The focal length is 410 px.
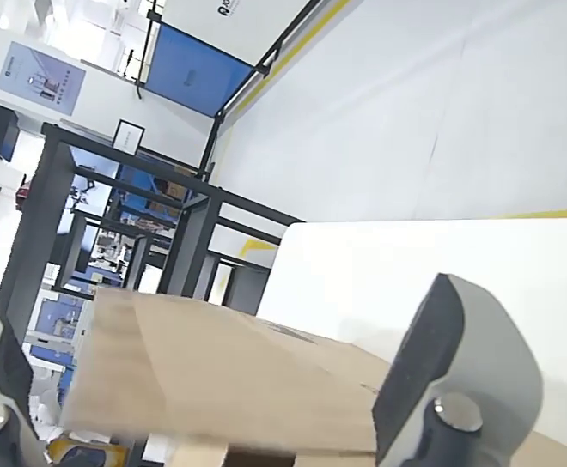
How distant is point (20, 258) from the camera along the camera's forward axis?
709 mm

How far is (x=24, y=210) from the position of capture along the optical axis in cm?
71.3

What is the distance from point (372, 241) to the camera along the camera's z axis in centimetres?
50.3

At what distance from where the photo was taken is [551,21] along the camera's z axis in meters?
1.246

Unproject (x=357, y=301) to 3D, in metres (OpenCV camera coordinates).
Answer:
(0.084, 0.085, 0.492)

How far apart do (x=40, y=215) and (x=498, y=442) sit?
2.806ft

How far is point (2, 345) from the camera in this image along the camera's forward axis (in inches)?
3.43

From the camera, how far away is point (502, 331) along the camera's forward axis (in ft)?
0.270

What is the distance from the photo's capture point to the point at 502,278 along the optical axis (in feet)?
1.090

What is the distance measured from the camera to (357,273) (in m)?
0.510

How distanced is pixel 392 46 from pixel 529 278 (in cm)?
191.4

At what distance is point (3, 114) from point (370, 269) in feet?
13.845

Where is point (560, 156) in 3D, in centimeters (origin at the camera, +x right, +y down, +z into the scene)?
(67.6, -18.1, 109.1)

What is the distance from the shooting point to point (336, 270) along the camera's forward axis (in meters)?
0.554

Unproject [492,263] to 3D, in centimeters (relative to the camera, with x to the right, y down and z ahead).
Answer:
(16.4, 2.7, 34.5)
